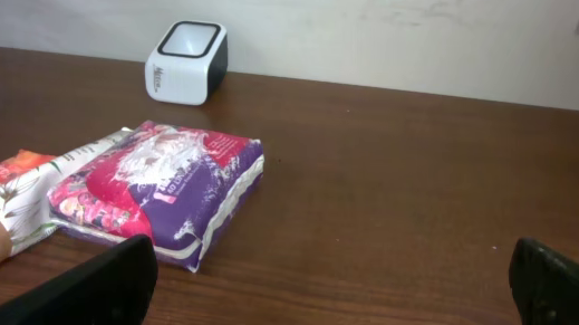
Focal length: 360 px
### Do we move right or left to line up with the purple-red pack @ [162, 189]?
That's left.

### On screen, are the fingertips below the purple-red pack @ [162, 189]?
Yes.

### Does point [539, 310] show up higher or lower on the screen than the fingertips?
Point [539, 310] is lower in the frame.

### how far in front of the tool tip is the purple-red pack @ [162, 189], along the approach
About 15.5cm along the axis.

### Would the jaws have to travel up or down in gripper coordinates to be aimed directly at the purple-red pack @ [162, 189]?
Go down.

